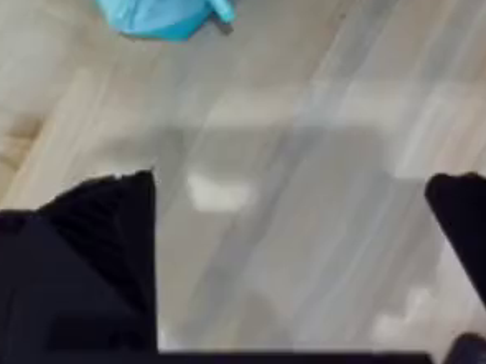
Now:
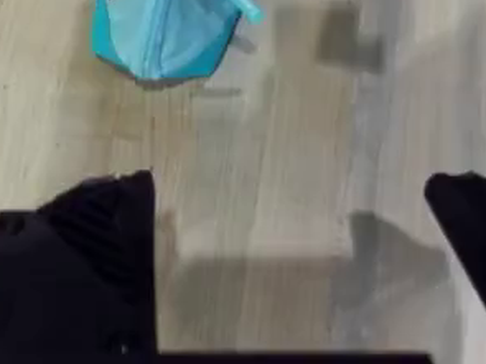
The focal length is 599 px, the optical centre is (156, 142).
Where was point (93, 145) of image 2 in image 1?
[61, 65]
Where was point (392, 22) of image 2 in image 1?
[361, 51]
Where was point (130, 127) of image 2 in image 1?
[97, 63]
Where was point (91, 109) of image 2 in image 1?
[68, 34]
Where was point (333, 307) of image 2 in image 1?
[205, 273]
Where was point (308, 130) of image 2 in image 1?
[246, 122]
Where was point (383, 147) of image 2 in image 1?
[302, 159]
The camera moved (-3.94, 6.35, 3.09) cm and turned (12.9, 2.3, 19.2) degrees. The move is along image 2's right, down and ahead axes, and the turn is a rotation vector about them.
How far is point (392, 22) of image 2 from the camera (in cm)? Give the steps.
Same point in image 1: (361, 51)
Lens distortion: small
Corrected for the turn = (361, 51) rotated by (-12.9, -2.3, -19.2) degrees = (313, 128)
Disparity in y = 128 - 22 = 106 px
Pixels from centre = 128 - 142 = -14 px
Depth = (focal length · move down - pixels from centre · move ahead) / disparity = (599 · 6.35 - (-14) · 3.09) / 106 = (3803.65 - (-43.26)) / 106 = 3846.91 / 106 = 36.3 cm
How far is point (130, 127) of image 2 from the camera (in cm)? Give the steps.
Same point in image 1: (97, 63)
Lens distortion: small
Corrected for the turn = (97, 63) rotated by (-12.9, -2.3, -19.2) degrees = (73, 224)
Disparity in y = 224 - 127 = 97 px
Pixels from centre = 224 - 142 = 82 px
Depth = (focal length · move down - pixels from centre · move ahead) / disparity = (599 · 6.35 - 82 · 3.09) / 97 = (3803.65 - 253.38) / 97 = 3550.27 / 97 = 36.6 cm
